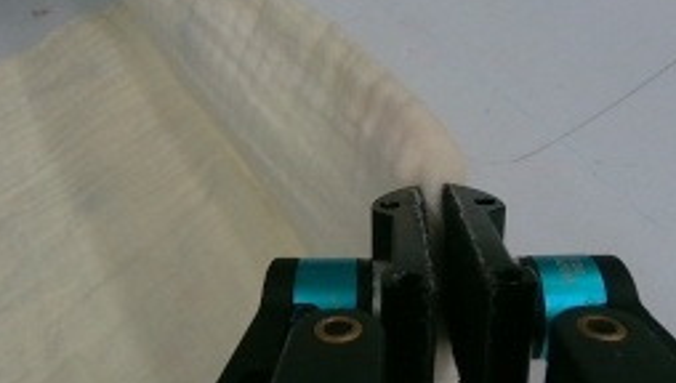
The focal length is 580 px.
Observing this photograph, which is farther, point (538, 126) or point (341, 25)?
point (341, 25)

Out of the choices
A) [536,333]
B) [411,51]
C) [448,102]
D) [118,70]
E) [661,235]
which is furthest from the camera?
[118,70]

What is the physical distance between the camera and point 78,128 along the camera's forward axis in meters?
0.277

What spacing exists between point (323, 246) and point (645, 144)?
134 millimetres

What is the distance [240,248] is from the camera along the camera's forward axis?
224 mm

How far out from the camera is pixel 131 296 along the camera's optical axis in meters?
0.220

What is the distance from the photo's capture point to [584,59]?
250mm

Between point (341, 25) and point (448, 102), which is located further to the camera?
point (341, 25)

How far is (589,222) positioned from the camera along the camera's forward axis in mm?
205

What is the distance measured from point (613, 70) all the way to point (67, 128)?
24.8 cm

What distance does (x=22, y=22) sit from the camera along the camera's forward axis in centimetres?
33.5

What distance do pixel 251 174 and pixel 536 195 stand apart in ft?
0.374

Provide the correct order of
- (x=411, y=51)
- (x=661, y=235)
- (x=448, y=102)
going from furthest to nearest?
1. (x=411, y=51)
2. (x=448, y=102)
3. (x=661, y=235)

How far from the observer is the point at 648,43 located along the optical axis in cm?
24.9

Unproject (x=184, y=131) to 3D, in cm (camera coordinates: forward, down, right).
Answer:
(26.5, -2.7, -6.8)

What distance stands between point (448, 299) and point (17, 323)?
19.0 centimetres

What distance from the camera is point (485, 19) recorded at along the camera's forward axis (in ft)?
0.901

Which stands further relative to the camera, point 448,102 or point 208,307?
point 448,102

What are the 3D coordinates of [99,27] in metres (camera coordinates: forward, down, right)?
(0.320, -0.087, -0.127)

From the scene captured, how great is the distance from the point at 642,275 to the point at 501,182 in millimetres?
60

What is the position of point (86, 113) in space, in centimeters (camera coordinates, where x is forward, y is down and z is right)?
(28.3, -3.7, -11.9)

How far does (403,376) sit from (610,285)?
0.030 metres

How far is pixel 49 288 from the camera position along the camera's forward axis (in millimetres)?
228
